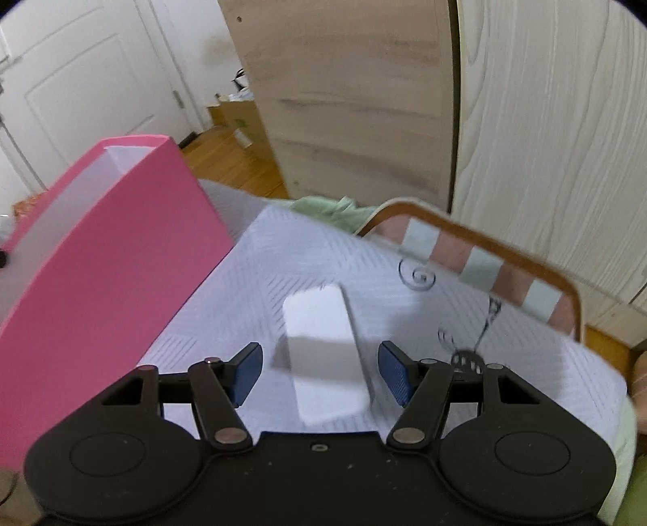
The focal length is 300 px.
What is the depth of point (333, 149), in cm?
58.1
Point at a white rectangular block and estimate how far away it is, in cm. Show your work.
Pixel: (324, 344)
Edges: (287, 362), (357, 346)
Apparent span = √((357 − 287)² + (362 − 346)²) = 72 px
Physical span ≈ 4.3 cm
Distance = focal length × physical span ÷ apparent span = 300 × 4.3 ÷ 72 = 17.9 cm
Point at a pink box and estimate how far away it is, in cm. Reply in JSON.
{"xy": [121, 243], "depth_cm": 16.2}
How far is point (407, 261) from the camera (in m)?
0.20
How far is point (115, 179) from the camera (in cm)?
29.6
